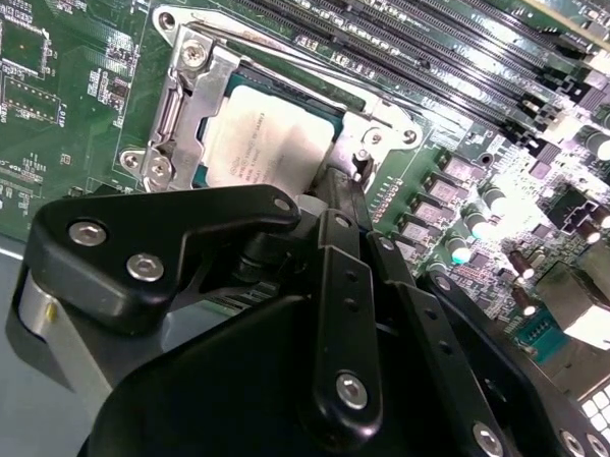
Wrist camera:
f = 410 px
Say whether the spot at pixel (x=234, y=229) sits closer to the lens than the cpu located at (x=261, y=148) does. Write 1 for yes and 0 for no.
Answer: 1
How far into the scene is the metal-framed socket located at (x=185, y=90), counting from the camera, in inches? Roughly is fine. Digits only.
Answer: 6
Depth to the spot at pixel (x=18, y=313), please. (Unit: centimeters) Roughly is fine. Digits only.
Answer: 8
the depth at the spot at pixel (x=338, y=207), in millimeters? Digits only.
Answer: 138
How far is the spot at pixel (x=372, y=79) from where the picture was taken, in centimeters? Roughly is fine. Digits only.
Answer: 14
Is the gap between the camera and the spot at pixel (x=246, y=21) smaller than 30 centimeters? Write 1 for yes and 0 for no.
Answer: 1
